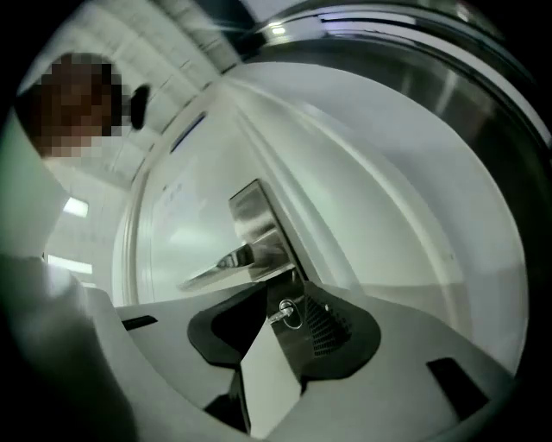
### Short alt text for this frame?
Fisheye gripper view of a door handle

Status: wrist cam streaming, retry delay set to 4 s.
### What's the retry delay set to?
The retry delay is set to 4 s.

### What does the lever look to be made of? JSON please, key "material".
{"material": "metal"}

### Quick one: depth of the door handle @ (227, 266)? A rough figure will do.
~121 millimeters

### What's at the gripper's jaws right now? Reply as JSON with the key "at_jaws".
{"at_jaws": "small shiny piece with a ring shape"}

